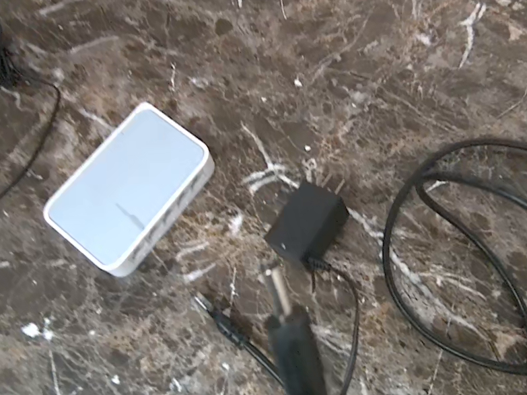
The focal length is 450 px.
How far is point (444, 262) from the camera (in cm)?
32.1
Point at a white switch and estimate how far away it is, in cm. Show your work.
Position in the image: (127, 191)
Edges: (91, 154), (172, 224)
Size in the image = sqrt((172 - 91)**2 + (224 - 154)**2) = 107 px
Actual size ~ 7.7 cm
Distance = focal length * actual size / size in the image = 450 * 7.7 / 107 = 32.4 cm
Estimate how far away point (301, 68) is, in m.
0.380
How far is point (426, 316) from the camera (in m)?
0.307
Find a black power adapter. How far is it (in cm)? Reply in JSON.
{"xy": [305, 223], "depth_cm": 30.3}
